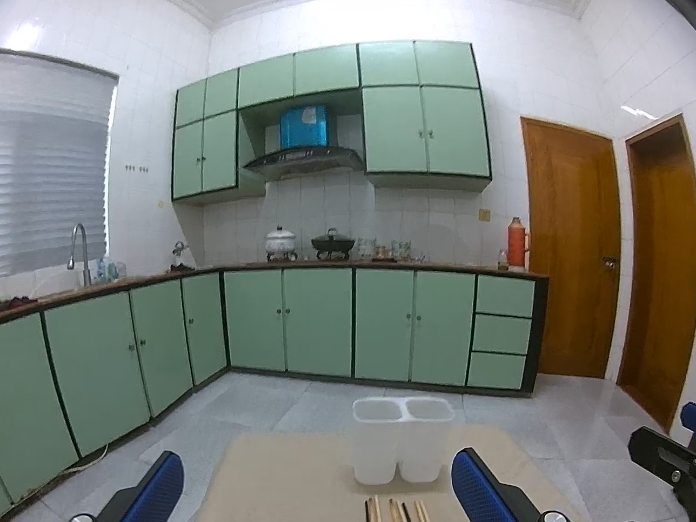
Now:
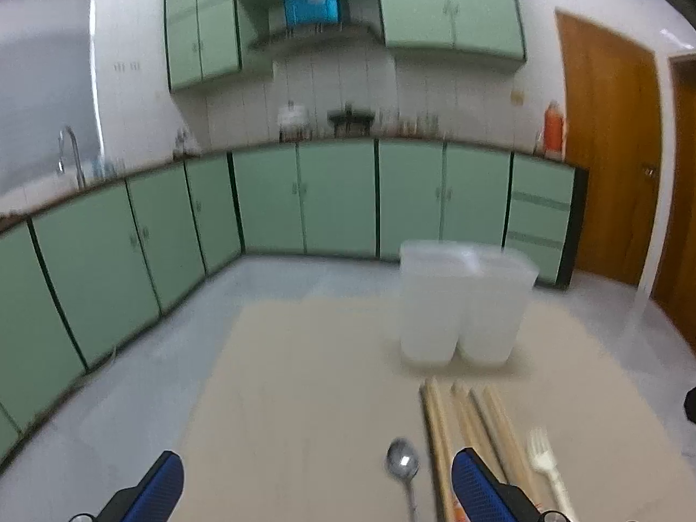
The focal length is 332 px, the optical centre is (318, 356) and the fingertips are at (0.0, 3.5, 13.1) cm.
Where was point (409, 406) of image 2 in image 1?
[357, 514]
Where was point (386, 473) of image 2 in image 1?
out of view
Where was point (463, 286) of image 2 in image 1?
[398, 428]
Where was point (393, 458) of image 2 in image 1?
out of view
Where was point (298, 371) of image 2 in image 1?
[277, 489]
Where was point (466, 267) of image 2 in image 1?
[402, 413]
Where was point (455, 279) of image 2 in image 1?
[392, 423]
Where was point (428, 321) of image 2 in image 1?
[372, 454]
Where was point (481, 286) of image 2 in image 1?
[412, 428]
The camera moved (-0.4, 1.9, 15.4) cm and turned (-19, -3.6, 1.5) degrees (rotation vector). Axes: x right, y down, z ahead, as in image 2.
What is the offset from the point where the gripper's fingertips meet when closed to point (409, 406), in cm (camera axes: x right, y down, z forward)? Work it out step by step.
In image 1: (357, 514)
Lens distortion: large, but it mostly cancels out here
With the camera's turn undone = (357, 514) rotated by (19, 3.6, -1.5) degrees = (376, 393)
Disparity in x = 376 - 409 = -33 px
Pixels from centre = 376 - 318 = 58 px
Depth = (focal length × move right - pixels from centre × move ahead) / disparity = (332 × (-0.4) - 58 × 15.4) / (-33) = (-132.8 - 893.2) / (-33) = -1026 / (-33) = 31.1 cm
Right of the camera ≈ 8.9 cm
Down from the camera ≈ 4.9 cm
Offset = (right, down, depth) - fingertips = (8.9, 4.9, 31.1) - (0.0, 3.5, 13.1) = (8.9, 1.4, 18.0) cm
Between the fingers? no
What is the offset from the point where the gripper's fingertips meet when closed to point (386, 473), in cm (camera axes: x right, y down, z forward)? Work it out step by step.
In image 1: out of view, so can't triangulate
Depth ≈ 26.3 cm
Right of the camera ≈ 5.7 cm
Down from the camera ≈ 9.8 cm
Offset = (right, down, depth) - fingertips = (5.7, 9.8, 26.3) - (0.0, 3.5, 13.1) = (5.7, 6.3, 13.2) cm
Between the fingers? no
